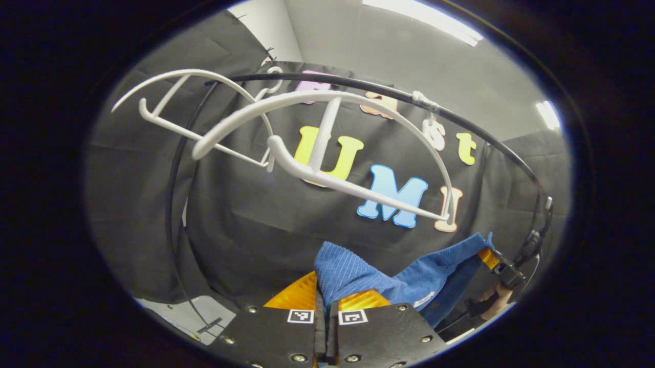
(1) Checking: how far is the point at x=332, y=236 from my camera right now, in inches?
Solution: 28.6
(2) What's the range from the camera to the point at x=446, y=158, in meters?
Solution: 0.731
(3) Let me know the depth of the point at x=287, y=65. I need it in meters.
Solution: 0.860
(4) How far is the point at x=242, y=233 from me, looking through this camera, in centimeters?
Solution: 69.6
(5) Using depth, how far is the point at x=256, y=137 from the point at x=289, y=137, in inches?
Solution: 7.3
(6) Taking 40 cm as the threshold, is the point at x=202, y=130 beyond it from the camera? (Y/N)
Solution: Y.
